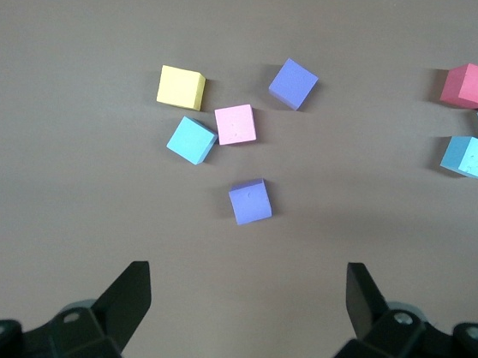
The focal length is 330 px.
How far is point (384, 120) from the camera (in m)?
0.618
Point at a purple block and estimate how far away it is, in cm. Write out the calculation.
Location: (250, 201)
Opposite edges: (245, 183), (255, 220)
Size in pixels = √((255 - 245)² + (220 - 183)²) = 38 px
Physical size ≈ 6.5 cm
Distance from the camera = focal length · physical size / size in pixels = 330 · 6.5 / 38 = 56.4 cm
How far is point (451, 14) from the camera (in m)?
0.609
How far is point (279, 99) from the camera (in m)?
0.593
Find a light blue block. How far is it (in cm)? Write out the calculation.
Location: (193, 140)
Opposite edges: (176, 130), (209, 151)
Size in pixels = √((209 - 176)² + (151 - 130)²) = 39 px
Physical size ≈ 6.5 cm
Distance from the camera = focal length · physical size / size in pixels = 330 · 6.5 / 39 = 55.0 cm
